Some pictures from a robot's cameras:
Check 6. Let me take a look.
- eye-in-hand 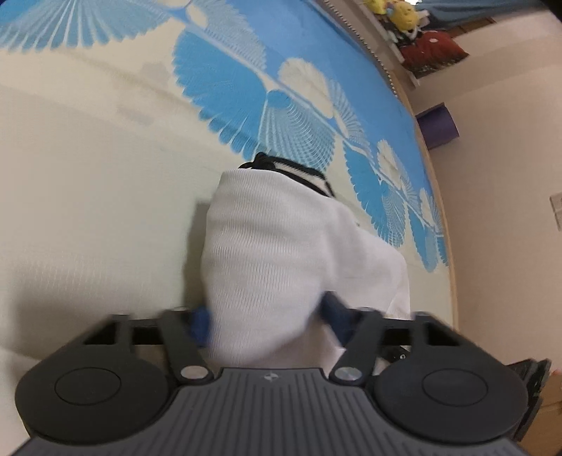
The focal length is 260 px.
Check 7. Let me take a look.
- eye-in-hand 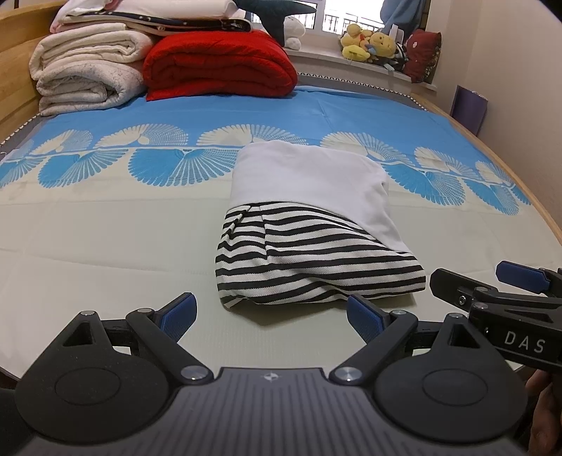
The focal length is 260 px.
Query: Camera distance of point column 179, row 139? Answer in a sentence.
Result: The distance from the camera to point column 179, row 139 is 57.4 cm.
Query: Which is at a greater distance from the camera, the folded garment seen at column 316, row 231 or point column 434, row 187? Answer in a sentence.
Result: Of the folded garment seen at column 316, row 231 and point column 434, row 187, the one with the larger depth is point column 434, row 187.
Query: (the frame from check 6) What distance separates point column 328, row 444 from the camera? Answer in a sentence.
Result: In camera coordinates, point column 328, row 444 has a depth of 3.7 cm.
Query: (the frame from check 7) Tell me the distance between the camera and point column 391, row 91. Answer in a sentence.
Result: Point column 391, row 91 appears at a camera distance of 128.4 cm.
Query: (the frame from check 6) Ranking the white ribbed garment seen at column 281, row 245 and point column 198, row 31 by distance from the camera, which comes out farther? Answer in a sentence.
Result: Looking at the white ribbed garment seen at column 281, row 245 and point column 198, row 31, the one further back is point column 198, row 31.
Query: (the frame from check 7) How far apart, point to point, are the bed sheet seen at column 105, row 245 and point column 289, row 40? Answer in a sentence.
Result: In the real scene, the bed sheet seen at column 105, row 245 and point column 289, row 40 are separated by 140.1 cm, point to point.
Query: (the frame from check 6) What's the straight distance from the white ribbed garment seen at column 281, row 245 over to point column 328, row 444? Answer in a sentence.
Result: The estimated distance from point column 328, row 444 to the white ribbed garment seen at column 281, row 245 is 9.7 cm.
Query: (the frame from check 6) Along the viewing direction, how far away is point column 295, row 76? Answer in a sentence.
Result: Measured from the camera, point column 295, row 76 is 33.7 cm away.
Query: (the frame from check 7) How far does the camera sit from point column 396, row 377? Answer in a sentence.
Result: The distance from the camera to point column 396, row 377 is 5.4 cm.
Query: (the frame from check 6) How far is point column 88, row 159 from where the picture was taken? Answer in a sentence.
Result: From where the picture was taken, point column 88, row 159 is about 11.7 cm away.
